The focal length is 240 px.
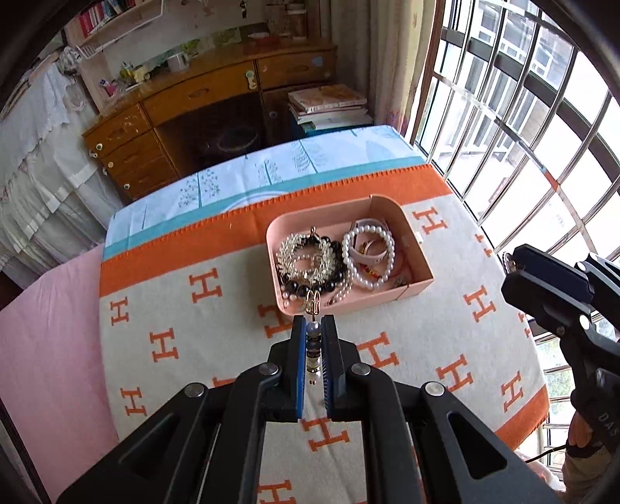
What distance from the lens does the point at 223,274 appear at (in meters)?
0.312

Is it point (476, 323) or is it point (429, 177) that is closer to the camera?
point (476, 323)

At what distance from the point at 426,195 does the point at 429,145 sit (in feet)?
2.265

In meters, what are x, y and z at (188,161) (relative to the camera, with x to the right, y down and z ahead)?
(-0.650, -0.552, 1.095)

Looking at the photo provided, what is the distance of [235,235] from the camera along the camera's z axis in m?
0.338

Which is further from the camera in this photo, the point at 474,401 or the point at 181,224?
the point at 181,224

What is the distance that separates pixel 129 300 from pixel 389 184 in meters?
0.468

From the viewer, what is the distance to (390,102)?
0.571 meters

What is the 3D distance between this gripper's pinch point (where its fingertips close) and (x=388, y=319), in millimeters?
177

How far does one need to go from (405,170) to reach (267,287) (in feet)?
1.018

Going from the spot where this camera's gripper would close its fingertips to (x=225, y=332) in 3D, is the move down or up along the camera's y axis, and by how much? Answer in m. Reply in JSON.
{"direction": "down", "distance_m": 0.053}

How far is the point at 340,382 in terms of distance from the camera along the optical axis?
7.5 cm

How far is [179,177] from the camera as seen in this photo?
103.1 cm

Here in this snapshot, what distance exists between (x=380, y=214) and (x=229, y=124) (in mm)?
1183

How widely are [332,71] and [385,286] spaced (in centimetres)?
98.8

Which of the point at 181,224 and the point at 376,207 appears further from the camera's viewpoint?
the point at 181,224

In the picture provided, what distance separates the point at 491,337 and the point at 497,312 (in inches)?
1.61

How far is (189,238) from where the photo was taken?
0.342 meters

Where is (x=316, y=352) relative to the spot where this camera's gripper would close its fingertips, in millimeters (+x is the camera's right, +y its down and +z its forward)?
(4, 10, -16)

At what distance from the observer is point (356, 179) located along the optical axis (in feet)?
1.224

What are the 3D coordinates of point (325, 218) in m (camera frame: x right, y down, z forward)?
(0.023, -0.060, 0.315)

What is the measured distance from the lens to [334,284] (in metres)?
0.285

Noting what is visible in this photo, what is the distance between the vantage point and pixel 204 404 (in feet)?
0.199

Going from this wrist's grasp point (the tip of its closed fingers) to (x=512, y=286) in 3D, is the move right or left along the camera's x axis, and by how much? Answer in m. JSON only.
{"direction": "right", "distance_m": 0.094}

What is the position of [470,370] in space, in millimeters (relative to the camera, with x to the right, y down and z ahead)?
(210, 139, 234)

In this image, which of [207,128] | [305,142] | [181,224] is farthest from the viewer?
[207,128]

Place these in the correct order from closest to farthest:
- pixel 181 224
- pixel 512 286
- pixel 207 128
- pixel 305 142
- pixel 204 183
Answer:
pixel 512 286 < pixel 181 224 < pixel 204 183 < pixel 305 142 < pixel 207 128
